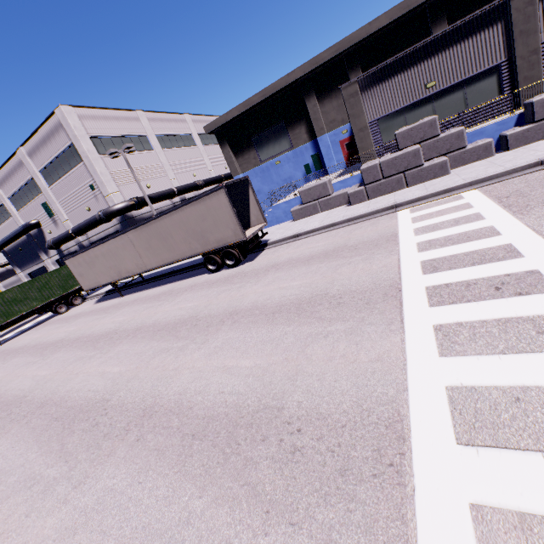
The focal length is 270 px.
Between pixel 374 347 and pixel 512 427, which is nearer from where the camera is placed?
pixel 512 427

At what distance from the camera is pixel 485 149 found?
43.7 feet

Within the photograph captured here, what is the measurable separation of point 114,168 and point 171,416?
87.9ft

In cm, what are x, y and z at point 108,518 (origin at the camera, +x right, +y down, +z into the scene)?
(-232, 350, 385)

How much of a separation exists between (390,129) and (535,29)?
22.7ft

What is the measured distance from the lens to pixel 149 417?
559 centimetres

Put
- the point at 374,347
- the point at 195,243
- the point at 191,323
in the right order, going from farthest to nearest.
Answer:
the point at 195,243 → the point at 191,323 → the point at 374,347

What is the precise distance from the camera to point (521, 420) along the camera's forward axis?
2.98 metres

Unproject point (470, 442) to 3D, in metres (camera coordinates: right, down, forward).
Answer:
(2.17, 1.86, 2.97)

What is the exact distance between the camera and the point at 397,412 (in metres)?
3.61

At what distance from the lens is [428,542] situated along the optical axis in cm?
240

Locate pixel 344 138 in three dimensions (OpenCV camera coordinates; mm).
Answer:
(6646, -12165, 24875)

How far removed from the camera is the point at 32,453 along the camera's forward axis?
19.9 feet

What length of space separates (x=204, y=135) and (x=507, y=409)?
43049 millimetres

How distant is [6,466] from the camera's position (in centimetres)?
601

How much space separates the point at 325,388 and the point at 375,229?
8239 millimetres

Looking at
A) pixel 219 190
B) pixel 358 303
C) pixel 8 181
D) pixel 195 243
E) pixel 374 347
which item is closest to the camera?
pixel 374 347

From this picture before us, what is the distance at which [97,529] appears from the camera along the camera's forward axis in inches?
148

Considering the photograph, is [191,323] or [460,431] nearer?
[460,431]

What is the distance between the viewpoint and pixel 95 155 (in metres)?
23.8

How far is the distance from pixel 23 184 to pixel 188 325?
32.2 m

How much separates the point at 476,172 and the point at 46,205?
36.6 m

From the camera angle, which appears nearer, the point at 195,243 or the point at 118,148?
the point at 195,243
